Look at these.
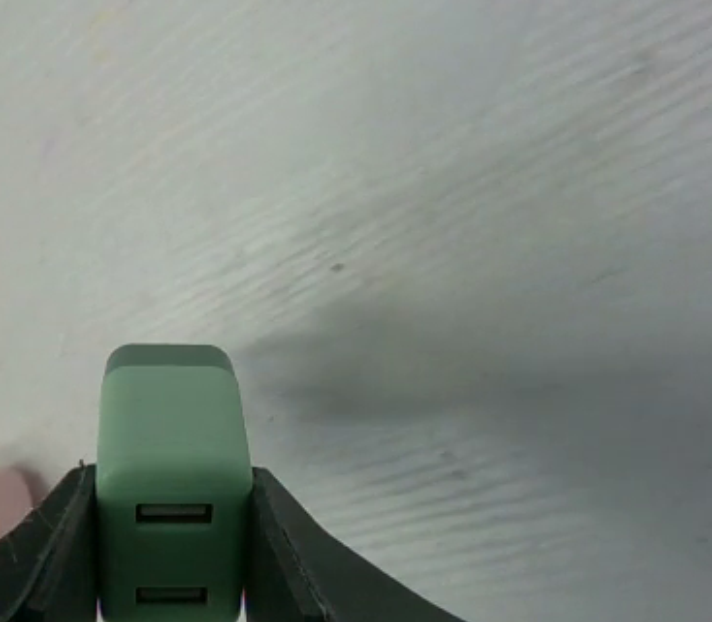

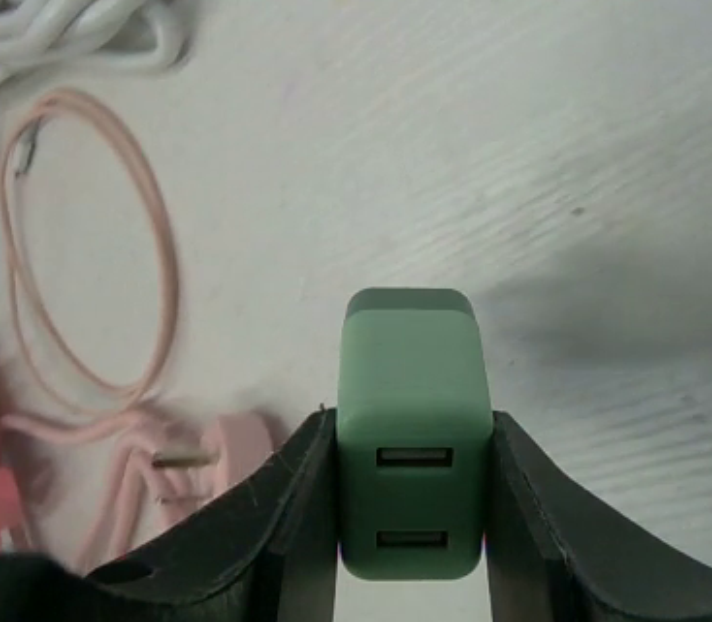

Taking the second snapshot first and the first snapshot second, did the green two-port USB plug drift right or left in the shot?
Left.
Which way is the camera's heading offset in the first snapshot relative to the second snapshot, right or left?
Right.
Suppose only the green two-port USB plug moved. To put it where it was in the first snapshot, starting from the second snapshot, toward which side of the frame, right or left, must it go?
Left.
